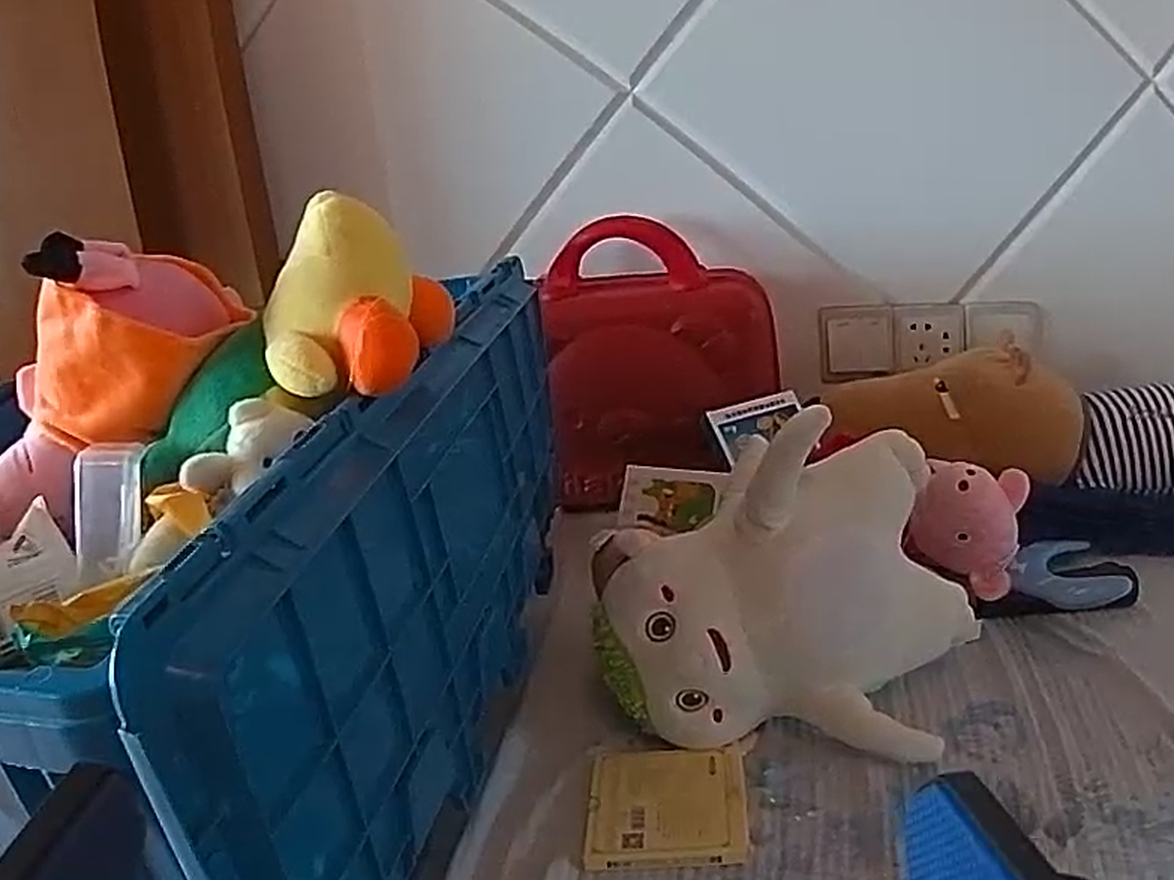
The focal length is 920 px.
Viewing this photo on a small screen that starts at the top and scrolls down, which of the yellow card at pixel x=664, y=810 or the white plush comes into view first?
the white plush
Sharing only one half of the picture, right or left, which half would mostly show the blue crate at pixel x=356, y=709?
left
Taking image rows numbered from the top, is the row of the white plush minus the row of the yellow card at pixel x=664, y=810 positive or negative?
negative
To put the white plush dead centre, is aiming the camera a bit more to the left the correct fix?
no
